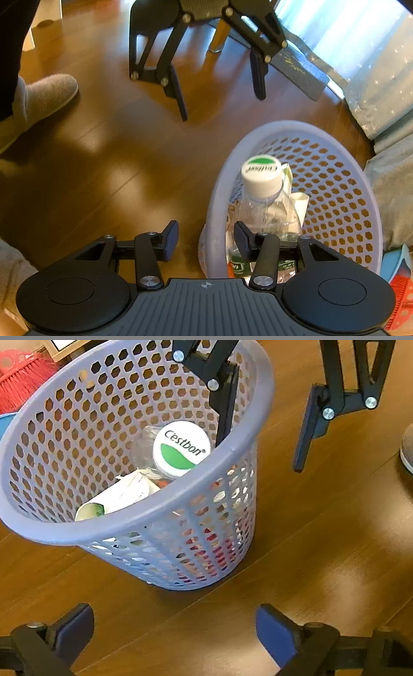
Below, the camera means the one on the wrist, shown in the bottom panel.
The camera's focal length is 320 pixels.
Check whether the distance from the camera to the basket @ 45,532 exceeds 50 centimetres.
no
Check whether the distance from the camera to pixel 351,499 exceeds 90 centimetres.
no
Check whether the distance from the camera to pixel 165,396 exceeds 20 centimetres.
yes
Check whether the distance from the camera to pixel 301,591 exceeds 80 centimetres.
no
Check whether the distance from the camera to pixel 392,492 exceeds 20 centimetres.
yes
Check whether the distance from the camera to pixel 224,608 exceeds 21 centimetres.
yes
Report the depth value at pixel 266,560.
approx. 36.4 centimetres
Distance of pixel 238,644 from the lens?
approx. 32.0 centimetres
